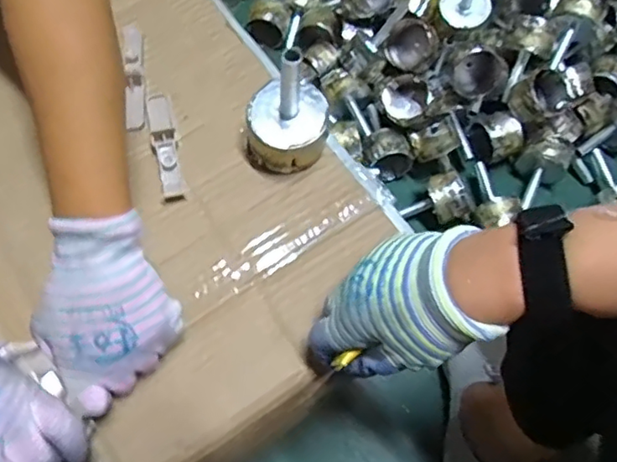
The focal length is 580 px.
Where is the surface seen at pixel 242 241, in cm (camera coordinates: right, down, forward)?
(-5.4, 0.9, 45.4)

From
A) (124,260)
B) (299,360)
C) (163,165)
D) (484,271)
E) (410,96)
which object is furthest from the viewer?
(410,96)

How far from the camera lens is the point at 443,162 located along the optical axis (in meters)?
0.796

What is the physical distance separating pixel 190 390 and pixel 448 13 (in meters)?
0.609

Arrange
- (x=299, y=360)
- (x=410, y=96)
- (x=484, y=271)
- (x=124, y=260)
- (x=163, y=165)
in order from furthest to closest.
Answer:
(x=410, y=96) > (x=163, y=165) > (x=299, y=360) > (x=124, y=260) > (x=484, y=271)

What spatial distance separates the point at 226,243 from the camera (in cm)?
45.3

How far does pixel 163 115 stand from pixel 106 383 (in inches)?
8.89

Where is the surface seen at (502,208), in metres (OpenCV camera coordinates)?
(0.236, -0.025, 0.746)

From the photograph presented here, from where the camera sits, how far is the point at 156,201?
456 millimetres

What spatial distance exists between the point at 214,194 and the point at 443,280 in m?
0.215

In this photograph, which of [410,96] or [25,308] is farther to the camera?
[410,96]

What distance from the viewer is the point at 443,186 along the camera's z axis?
0.743 meters

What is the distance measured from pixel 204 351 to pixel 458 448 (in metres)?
0.349

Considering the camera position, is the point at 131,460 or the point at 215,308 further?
the point at 215,308

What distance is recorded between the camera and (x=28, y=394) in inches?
12.02

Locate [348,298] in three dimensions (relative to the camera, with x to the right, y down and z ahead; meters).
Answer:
(0.023, 0.043, 0.357)

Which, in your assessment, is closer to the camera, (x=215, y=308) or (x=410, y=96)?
(x=215, y=308)

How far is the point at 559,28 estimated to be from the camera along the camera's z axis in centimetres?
82.7

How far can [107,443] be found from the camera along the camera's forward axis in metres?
0.382

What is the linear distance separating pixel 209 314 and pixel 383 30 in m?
0.533

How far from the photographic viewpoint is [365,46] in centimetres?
78.9

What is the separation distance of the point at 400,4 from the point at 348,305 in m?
0.560

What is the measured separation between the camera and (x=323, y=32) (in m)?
0.853
